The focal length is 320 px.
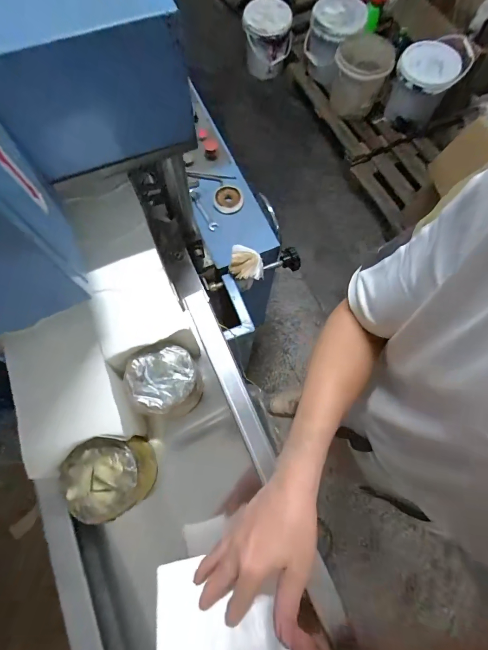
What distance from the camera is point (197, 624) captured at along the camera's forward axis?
0.335 m

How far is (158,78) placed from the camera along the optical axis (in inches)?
13.34

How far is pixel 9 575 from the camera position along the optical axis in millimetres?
615

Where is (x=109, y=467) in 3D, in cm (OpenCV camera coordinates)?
(-16.4, 17.3, 39.3)

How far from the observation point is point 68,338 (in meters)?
0.422

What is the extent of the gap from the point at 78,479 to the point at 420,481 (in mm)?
410

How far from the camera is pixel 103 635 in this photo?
15.40 inches

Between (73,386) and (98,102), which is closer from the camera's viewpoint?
(98,102)

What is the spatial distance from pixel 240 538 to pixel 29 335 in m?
0.346

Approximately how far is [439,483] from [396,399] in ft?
0.324

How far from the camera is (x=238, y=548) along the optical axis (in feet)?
0.994

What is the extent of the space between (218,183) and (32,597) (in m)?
0.963

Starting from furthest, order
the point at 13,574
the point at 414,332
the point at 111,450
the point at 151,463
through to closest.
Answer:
1. the point at 13,574
2. the point at 151,463
3. the point at 111,450
4. the point at 414,332

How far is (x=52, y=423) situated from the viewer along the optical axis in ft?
1.282

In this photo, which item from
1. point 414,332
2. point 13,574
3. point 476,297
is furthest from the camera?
point 13,574

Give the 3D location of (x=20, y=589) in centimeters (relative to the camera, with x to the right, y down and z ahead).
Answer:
(-42.5, 50.4, 61.3)

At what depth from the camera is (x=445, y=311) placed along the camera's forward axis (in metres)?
0.268

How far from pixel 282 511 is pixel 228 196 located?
2.303ft

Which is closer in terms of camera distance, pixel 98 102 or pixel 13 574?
pixel 98 102

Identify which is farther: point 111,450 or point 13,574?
point 13,574

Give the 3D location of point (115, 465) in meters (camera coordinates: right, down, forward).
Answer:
(-0.156, 0.171, 0.393)

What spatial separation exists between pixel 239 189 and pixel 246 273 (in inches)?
9.39

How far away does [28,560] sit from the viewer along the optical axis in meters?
0.644
